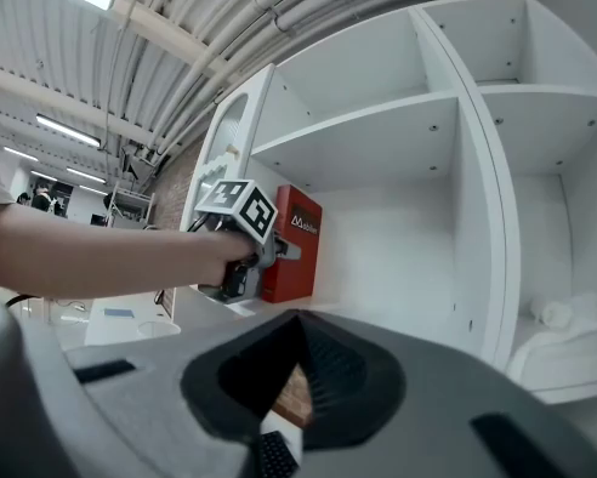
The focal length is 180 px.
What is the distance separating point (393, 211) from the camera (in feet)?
1.29

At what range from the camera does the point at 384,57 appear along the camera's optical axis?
1.029 ft

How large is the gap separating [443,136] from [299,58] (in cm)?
43.3

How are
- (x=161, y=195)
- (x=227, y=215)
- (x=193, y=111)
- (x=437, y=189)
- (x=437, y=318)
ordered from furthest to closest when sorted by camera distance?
(x=161, y=195) → (x=193, y=111) → (x=437, y=189) → (x=437, y=318) → (x=227, y=215)

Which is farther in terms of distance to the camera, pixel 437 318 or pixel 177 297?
pixel 177 297

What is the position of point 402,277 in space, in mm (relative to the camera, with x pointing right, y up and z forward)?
(224, -86, 363)

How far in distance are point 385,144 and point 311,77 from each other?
1.195 feet

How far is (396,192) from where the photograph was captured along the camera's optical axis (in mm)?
395

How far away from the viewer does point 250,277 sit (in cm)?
26.1

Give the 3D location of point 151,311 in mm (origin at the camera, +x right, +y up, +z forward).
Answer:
(-1188, -604, 1231)

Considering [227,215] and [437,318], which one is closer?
[227,215]

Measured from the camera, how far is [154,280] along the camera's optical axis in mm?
177

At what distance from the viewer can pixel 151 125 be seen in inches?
77.08

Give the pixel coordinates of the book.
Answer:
[294,239]

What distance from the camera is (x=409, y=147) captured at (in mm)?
263

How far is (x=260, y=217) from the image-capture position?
0.790ft

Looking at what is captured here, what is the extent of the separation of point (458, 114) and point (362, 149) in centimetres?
17.0

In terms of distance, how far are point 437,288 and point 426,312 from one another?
5.5 cm
